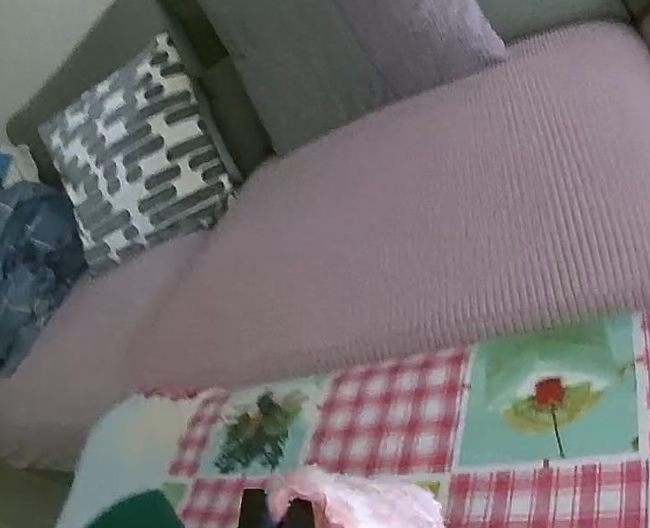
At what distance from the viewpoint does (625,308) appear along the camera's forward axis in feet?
1.089

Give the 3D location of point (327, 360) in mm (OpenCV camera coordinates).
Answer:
(2, 85, 479)

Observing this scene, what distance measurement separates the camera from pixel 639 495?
8.85 inches

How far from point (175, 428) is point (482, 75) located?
572 millimetres

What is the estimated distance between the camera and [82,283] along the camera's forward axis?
1165 millimetres

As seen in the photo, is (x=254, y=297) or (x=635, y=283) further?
(x=254, y=297)

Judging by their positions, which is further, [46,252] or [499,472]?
[46,252]

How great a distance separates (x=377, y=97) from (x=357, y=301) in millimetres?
381

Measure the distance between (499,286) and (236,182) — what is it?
0.741 meters

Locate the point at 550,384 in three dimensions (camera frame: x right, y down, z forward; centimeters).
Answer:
(13.9, 6.8, 30.7)

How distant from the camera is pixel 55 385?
0.883 meters

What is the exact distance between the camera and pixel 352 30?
0.707m

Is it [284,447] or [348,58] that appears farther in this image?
[348,58]

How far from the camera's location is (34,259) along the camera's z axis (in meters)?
1.192

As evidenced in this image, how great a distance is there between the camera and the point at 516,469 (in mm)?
281

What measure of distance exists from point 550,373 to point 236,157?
83.9 centimetres

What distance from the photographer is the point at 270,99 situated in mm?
835

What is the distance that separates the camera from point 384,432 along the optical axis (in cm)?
35.9

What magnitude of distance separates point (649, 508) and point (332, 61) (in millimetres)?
684

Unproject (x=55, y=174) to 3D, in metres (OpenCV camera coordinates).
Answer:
(-0.721, -0.270, 1.347)

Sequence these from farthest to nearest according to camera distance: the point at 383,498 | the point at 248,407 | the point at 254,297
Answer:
the point at 254,297 → the point at 248,407 → the point at 383,498

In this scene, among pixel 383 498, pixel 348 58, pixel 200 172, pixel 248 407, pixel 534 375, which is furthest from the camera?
pixel 200 172

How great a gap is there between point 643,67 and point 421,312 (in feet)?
1.406
